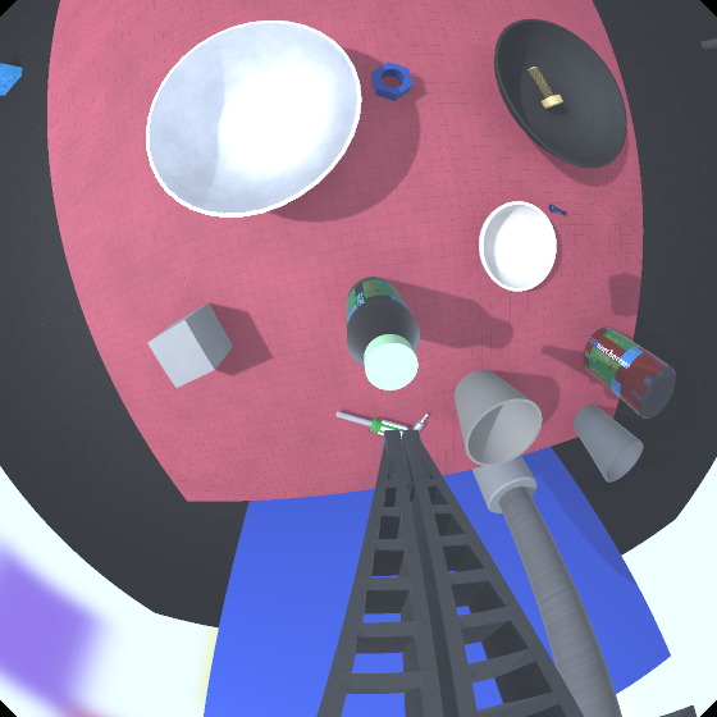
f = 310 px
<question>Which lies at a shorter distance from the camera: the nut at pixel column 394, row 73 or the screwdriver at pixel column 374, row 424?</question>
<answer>nut</answer>
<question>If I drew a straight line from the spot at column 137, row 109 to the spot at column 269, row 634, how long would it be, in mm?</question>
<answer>765</answer>
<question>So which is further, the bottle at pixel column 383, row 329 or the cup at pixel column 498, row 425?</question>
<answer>cup</answer>
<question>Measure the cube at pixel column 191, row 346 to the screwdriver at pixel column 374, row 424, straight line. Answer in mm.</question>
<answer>211</answer>
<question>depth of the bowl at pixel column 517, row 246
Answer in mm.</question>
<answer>268</answer>
